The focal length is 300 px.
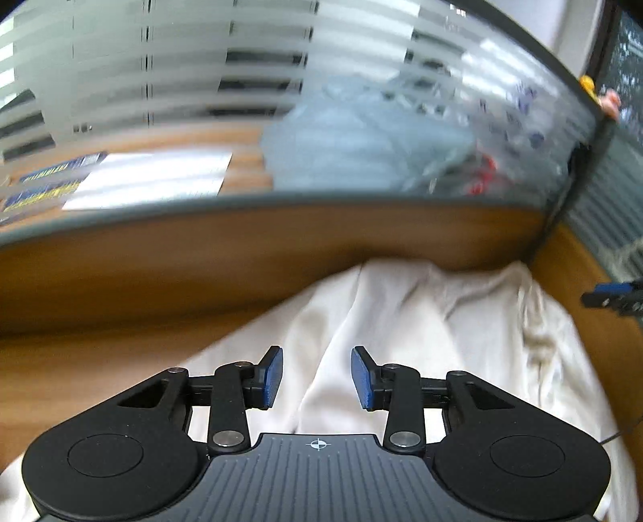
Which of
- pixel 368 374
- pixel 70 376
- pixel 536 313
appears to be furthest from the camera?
pixel 536 313

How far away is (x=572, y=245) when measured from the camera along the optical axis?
0.35 metres

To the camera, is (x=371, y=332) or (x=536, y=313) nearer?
(x=371, y=332)

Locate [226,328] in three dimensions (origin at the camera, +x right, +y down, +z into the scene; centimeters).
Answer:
(-9.0, 5.0, 28.2)

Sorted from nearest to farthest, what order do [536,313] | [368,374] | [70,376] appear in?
[368,374] → [70,376] → [536,313]

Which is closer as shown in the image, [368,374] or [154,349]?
[368,374]

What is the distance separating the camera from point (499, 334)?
0.33 m

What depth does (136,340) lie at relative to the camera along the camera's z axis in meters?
0.25

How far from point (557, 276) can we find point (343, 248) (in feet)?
1.27

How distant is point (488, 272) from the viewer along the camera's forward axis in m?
0.40

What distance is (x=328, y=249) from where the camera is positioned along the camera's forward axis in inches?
11.18

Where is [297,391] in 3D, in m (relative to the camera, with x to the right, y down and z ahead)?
(-0.018, 0.096, 0.240)

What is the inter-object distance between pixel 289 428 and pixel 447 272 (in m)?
0.28

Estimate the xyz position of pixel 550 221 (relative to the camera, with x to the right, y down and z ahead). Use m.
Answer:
(0.388, -0.095, 0.385)

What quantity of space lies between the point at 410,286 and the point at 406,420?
10.17 inches

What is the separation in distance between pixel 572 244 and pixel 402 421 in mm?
488

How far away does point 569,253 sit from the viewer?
0.36 metres

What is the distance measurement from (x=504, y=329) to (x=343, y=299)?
236mm

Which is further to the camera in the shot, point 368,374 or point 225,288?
point 225,288

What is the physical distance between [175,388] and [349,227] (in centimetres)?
22.3

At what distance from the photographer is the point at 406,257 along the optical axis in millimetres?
330

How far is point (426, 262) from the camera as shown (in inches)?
13.48

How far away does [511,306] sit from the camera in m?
0.37
